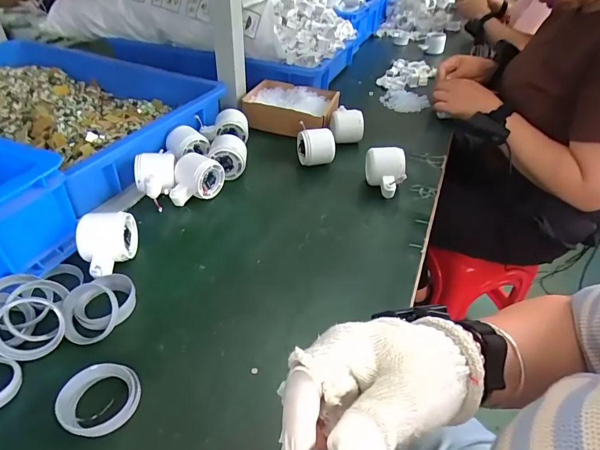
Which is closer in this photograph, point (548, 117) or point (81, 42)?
point (548, 117)

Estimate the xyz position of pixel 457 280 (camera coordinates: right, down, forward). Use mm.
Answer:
(430, 152, 1026)

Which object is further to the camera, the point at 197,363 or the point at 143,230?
the point at 143,230

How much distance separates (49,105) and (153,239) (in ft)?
1.306

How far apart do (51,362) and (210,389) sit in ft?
0.515

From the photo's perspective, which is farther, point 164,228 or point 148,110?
point 148,110

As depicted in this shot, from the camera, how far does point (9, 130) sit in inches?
24.77

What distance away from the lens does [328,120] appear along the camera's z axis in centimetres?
72.0

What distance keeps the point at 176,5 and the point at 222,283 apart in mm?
702

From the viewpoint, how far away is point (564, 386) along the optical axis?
235 millimetres

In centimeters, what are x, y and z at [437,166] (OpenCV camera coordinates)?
(25.4, -10.7, 69.4)

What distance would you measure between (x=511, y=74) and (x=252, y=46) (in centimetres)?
58.5

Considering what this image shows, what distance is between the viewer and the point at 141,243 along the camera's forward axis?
20.10 inches

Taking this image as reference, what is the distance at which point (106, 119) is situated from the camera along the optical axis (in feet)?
2.326

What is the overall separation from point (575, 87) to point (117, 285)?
803mm

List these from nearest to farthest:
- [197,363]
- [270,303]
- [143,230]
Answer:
[197,363]
[270,303]
[143,230]

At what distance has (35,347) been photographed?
0.368 m

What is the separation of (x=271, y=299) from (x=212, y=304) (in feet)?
0.221

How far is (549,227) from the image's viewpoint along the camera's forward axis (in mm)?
822

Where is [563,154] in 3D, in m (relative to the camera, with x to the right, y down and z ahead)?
(0.491, -0.131, 0.703)

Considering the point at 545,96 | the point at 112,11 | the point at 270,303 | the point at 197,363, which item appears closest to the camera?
the point at 197,363

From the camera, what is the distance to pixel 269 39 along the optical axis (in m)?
0.823

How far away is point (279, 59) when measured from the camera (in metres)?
0.850
